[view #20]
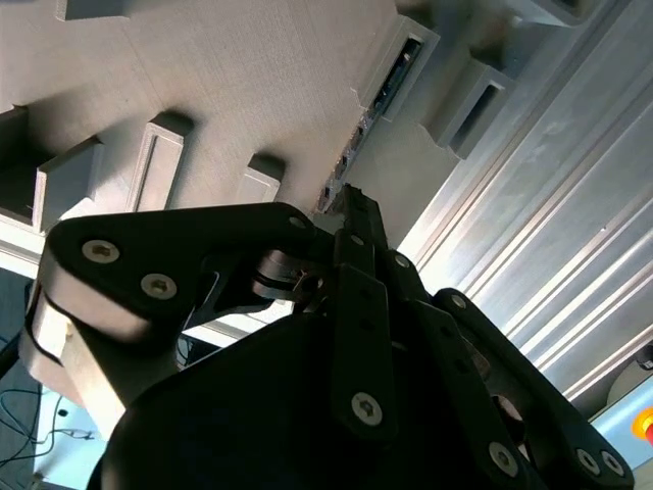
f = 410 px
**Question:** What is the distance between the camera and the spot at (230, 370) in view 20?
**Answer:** ~0.070 meters

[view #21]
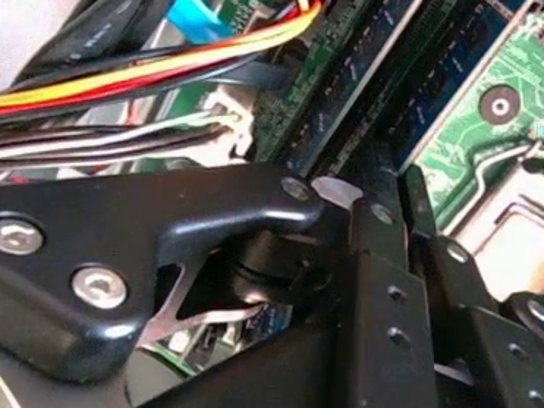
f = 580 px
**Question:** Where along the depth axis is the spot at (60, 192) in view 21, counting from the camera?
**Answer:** ~0.088 meters

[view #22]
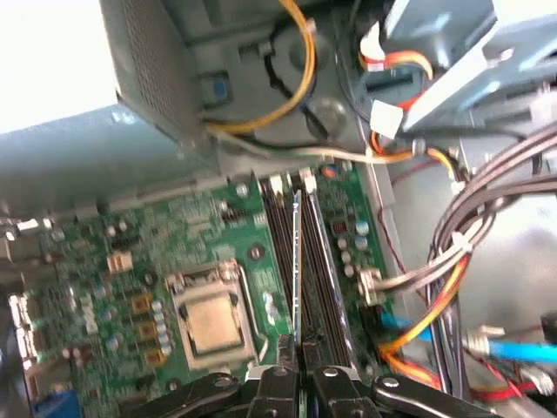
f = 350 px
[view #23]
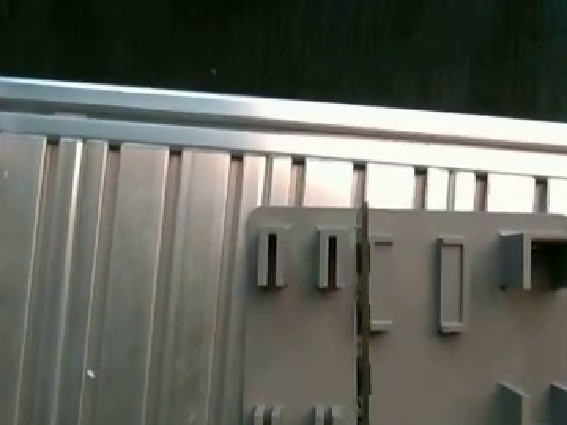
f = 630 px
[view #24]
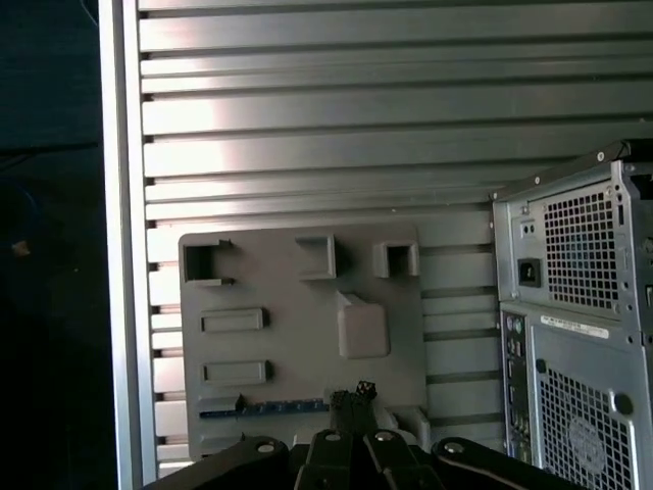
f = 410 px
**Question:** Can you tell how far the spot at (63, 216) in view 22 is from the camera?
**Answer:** ~0.244 meters

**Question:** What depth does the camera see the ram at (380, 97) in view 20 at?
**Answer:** ~0.156 meters

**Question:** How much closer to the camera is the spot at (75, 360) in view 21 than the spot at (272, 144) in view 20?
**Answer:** 0.119 meters

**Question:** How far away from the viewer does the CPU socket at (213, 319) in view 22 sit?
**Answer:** ~0.228 meters

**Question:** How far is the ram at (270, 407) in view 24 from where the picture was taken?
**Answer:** ~0.350 meters

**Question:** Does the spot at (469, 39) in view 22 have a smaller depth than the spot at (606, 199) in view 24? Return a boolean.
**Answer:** true

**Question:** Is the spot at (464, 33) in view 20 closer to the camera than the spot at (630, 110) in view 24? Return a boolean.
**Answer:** true

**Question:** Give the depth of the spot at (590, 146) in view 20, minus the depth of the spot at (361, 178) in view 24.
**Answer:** -0.184 meters

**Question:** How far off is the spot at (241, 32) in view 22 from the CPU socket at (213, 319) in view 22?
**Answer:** ~0.204 meters

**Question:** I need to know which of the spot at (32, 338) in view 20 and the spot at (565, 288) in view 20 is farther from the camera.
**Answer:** the spot at (565, 288) in view 20

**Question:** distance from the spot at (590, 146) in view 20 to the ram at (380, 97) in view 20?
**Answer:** ~0.112 meters

